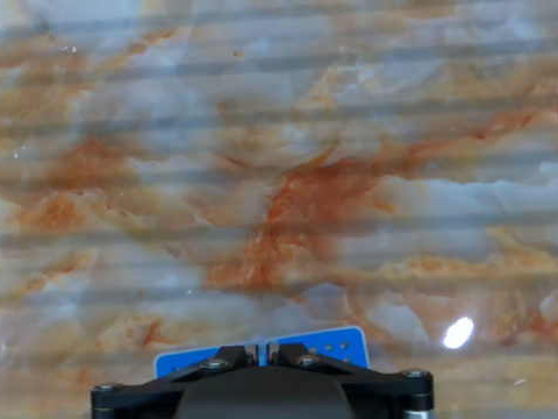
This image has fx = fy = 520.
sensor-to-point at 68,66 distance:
0.389 m.
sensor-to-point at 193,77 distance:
0.381 m.
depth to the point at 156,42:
0.389 m.
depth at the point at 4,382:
0.342 m.
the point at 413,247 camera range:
0.345 m.
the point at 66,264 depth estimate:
0.356 m.
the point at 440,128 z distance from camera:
0.361 m.
